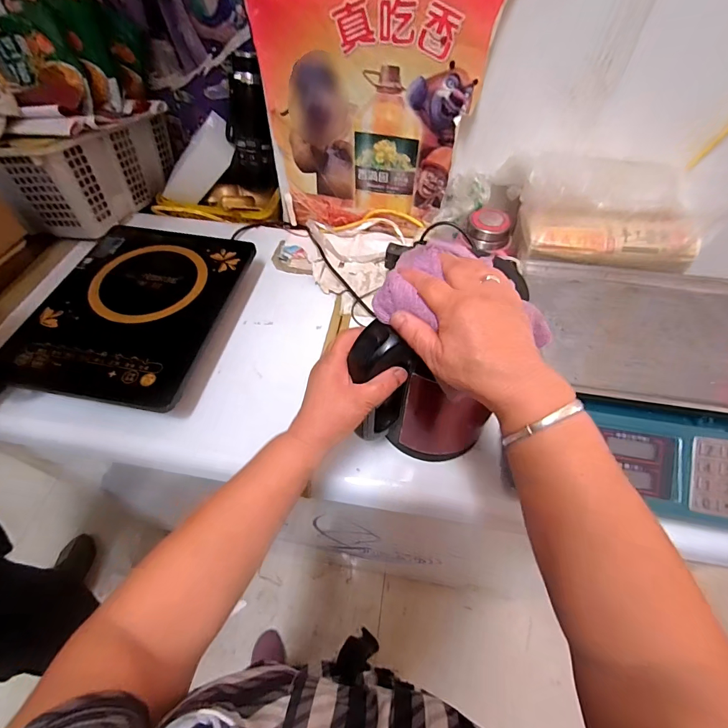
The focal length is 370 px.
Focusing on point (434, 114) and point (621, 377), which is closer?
point (621, 377)

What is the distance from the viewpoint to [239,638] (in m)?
1.068

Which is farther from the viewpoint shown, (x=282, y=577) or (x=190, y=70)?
(x=282, y=577)

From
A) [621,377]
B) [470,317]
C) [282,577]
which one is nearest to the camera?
[470,317]

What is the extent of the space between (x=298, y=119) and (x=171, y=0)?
12.88 inches

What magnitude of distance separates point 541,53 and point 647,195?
268 mm

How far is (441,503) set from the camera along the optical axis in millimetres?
477

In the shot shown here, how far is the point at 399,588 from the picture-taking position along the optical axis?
1150 mm

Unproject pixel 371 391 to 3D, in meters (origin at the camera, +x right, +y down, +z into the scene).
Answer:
(0.007, 0.024, 0.326)

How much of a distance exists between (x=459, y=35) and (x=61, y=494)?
5.391 feet

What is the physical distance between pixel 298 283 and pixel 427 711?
0.626 meters

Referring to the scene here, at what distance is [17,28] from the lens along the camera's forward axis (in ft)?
2.104

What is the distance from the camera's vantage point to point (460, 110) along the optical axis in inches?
23.30

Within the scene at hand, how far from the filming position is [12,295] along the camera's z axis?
27.15 inches

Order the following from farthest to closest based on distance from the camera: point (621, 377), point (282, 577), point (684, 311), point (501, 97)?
point (282, 577) > point (501, 97) > point (684, 311) > point (621, 377)

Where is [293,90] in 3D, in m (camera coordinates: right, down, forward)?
(-0.116, -0.447, 0.619)

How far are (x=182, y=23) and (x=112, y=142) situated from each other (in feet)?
0.840

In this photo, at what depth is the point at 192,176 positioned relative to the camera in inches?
32.90

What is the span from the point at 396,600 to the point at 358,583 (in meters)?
0.130

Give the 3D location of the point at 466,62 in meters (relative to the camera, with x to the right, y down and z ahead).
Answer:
(0.146, -0.431, 0.546)

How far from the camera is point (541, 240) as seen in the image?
603 millimetres

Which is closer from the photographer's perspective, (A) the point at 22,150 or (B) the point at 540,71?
(B) the point at 540,71

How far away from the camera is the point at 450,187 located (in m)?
0.710
